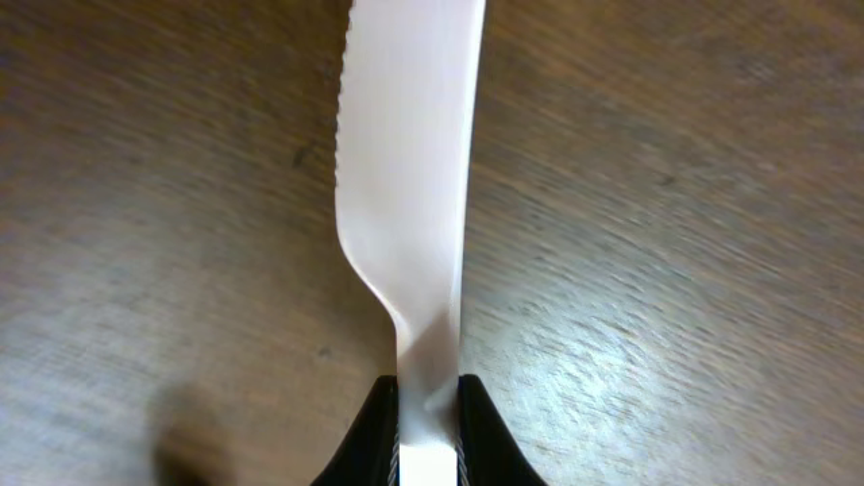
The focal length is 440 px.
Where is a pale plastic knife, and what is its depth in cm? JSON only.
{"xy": [412, 49], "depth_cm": 6.8}
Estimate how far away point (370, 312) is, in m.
0.096
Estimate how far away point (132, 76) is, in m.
0.071
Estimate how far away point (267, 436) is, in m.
0.115
